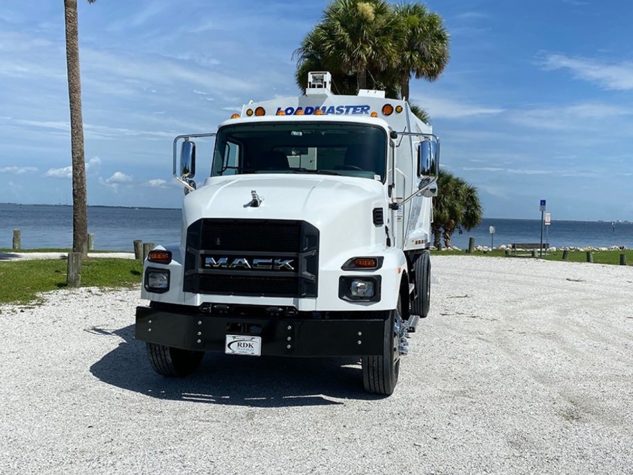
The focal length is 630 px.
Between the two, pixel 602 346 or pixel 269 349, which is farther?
pixel 602 346

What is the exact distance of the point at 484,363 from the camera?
7175mm

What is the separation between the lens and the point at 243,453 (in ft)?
14.2

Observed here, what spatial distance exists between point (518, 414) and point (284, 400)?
6.68 feet

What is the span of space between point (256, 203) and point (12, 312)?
6.74 metres

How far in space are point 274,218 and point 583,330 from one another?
6.27 metres

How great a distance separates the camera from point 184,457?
4254mm

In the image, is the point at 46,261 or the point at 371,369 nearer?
the point at 371,369

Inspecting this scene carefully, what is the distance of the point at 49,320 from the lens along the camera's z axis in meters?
9.60

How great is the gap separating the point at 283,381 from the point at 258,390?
377 mm

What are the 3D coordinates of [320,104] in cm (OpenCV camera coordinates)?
(6, -173, 818)

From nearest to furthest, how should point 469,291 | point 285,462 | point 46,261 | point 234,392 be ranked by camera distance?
1. point 285,462
2. point 234,392
3. point 469,291
4. point 46,261

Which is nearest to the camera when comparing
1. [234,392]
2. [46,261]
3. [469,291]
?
[234,392]

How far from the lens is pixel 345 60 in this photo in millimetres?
22596

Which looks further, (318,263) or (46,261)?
(46,261)

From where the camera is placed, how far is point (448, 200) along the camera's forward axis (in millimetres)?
34464

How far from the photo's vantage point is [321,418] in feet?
16.9

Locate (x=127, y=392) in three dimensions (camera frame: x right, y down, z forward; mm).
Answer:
(-1733, 1423, 5844)

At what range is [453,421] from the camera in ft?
16.5

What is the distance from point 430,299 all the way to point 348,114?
501 cm

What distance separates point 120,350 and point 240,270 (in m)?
3.08

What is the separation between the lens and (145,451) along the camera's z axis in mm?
4348

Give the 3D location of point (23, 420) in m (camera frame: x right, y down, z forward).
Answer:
(-2.29, 1.43, 5.00)
